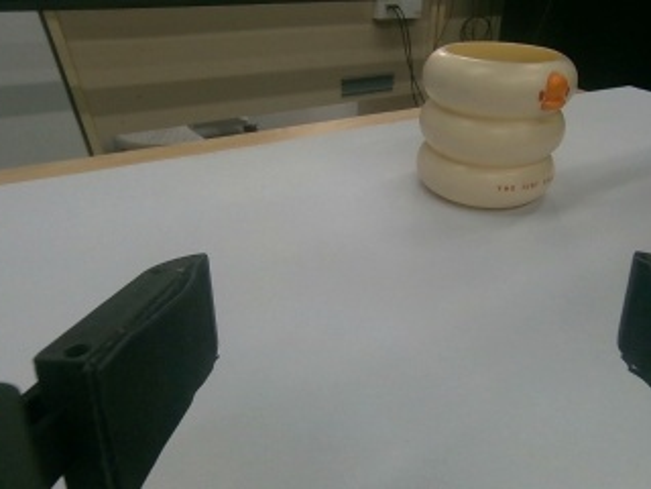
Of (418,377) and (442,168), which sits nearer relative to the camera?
(418,377)

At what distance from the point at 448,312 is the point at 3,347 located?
0.689ft

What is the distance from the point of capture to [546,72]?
252mm

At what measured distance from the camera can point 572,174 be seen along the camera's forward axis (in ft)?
1.156

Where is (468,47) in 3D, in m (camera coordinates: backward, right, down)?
(-0.308, 0.103, -0.141)

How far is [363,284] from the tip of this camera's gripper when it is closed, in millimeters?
132

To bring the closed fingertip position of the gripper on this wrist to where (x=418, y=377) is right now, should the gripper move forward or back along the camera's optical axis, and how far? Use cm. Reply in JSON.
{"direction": "forward", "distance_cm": 7.6}

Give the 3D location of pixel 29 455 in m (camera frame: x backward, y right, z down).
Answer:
(-0.053, -0.033, 0.024)

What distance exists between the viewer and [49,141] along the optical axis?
49.11 inches

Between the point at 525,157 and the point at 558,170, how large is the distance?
104 mm

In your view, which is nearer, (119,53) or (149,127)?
(119,53)

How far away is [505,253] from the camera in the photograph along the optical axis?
26.2cm

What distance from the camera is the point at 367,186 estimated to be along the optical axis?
0.345m

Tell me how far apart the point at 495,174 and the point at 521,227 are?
40mm

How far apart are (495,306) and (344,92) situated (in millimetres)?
1440

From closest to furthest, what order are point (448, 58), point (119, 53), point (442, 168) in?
point (448, 58), point (442, 168), point (119, 53)

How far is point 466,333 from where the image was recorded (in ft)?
0.683

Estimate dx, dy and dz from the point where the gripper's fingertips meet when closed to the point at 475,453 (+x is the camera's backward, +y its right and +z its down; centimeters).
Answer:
(-4.5, 3.4, 6.9)

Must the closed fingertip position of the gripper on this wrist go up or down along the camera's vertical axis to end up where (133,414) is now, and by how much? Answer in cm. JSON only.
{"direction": "down", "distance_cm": 1.8}

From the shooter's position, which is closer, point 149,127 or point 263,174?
point 263,174

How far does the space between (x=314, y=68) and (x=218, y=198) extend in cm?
125.2

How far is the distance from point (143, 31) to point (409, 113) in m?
0.971

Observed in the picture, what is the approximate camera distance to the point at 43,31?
113.2cm

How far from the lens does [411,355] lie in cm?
19.8

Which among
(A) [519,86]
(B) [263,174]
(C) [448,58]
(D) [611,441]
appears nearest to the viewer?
(D) [611,441]

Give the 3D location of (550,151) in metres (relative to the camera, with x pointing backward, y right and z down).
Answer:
(-0.289, 0.154, -0.064)

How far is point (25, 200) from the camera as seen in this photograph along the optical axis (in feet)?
1.116
